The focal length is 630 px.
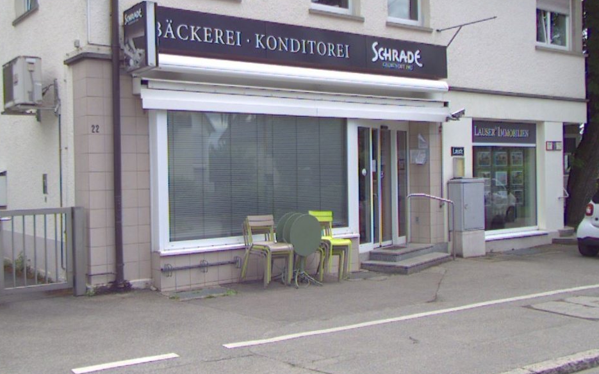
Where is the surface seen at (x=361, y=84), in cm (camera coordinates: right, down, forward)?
(106, -177, 1168)

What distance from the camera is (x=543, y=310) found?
7.90 meters

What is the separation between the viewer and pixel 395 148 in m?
13.3

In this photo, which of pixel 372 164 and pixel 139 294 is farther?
pixel 372 164

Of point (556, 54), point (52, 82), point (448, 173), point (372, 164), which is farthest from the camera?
point (556, 54)

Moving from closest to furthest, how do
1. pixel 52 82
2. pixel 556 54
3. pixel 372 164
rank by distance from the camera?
1. pixel 52 82
2. pixel 372 164
3. pixel 556 54

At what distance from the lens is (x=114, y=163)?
8327mm

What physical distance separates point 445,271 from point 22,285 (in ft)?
21.7

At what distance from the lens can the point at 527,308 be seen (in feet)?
26.2

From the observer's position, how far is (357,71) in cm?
1124

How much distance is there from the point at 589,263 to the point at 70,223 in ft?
29.2

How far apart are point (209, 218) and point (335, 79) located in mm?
3334

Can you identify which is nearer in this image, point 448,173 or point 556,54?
point 448,173

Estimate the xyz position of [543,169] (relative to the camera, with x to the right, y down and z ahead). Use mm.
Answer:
(5530, -398, 15808)

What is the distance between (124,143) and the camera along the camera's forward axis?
335 inches

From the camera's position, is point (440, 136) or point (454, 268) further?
point (440, 136)

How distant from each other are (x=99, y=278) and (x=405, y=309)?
3951 millimetres

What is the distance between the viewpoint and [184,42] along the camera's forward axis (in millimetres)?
8963

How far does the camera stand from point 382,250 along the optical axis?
1151 centimetres

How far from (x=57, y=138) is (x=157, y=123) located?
4.95 feet

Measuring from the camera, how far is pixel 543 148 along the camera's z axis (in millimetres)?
15834

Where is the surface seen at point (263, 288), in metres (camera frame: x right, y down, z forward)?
(-0.51, 1.34, 8.73)

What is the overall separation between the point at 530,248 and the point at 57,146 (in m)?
9.61
